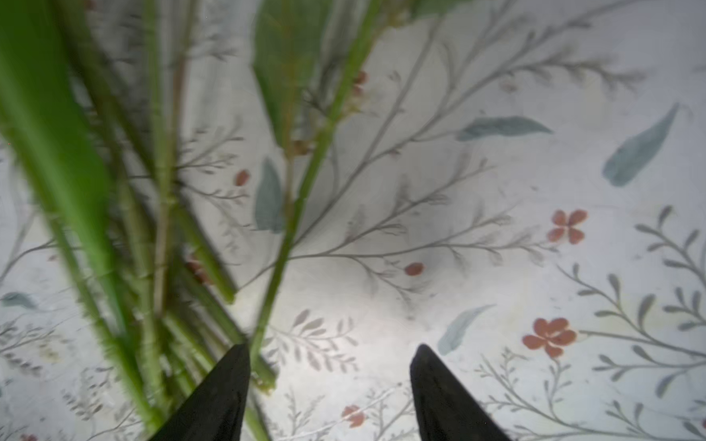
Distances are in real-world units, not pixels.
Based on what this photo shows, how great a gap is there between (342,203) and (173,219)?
82mm

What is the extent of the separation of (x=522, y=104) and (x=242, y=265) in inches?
5.35

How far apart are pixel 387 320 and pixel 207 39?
0.467 feet

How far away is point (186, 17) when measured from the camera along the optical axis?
0.346 feet

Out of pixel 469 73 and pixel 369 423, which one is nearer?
pixel 469 73

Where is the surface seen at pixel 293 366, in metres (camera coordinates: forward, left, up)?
(0.138, 0.031, -0.069)

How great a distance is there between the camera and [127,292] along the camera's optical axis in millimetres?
112

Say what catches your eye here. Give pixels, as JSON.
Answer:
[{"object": "green stems", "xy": [135, 226]}]

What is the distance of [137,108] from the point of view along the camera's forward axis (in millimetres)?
114

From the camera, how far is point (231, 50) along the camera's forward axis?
0.352ft

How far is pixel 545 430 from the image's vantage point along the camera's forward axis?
0.14 metres

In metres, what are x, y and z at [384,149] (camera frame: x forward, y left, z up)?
(0.113, -0.013, 0.028)

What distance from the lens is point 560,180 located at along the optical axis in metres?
0.11

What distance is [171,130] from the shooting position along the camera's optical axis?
4.54 inches

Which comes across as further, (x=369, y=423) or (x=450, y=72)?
(x=369, y=423)

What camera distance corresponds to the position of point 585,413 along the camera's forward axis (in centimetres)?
13.2

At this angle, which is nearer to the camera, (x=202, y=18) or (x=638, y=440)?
(x=202, y=18)

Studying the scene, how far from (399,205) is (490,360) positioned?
0.08 m
